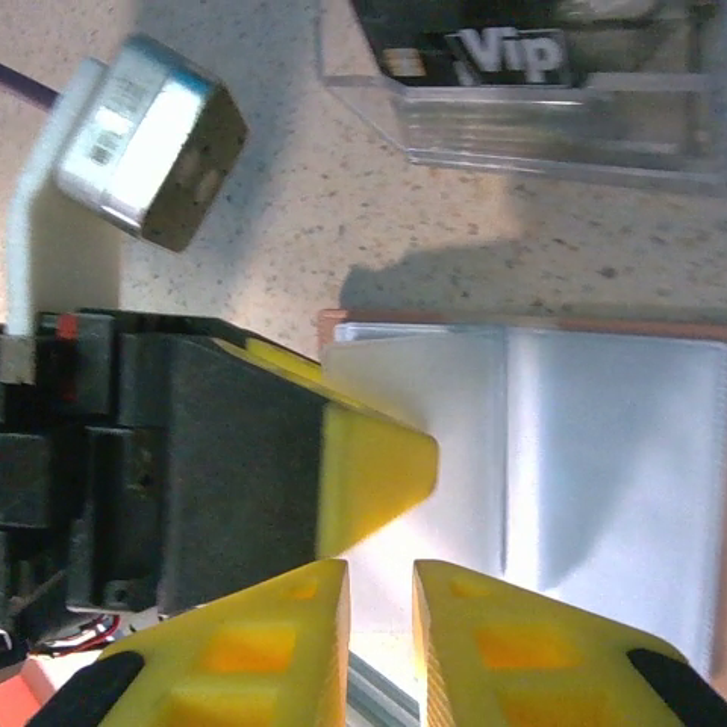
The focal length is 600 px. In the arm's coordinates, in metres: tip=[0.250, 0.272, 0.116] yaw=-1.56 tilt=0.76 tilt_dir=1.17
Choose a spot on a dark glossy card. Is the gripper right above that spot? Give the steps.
Dark glossy card: pixel (506, 53)
Going straight down, the gripper lands at: (609, 444)
Gap right in the picture ≈ -0.021 m
Gap up in the picture ≈ 0.100 m
Picture right, in the arm's axes = (cos(yaw), sin(yaw)) = (cos(-1.56), sin(-1.56)) = (0.011, -1.000)
Picture up, in the arm's axes = (-sin(yaw), cos(yaw)) = (1.000, 0.011)
Move = gap right × picture right + gap up × picture up = -0.021 × (0.011, -1.000) + 0.100 × (1.000, 0.011) = (0.100, 0.022) m
Target = tip + move = (0.250, 0.272) + (0.100, 0.022) = (0.350, 0.294) m
Distance to move = √(0.100² + 0.022²) = 0.102 m
Lined up (within 0.02 m)? 0.102 ≥ 0.02, so no
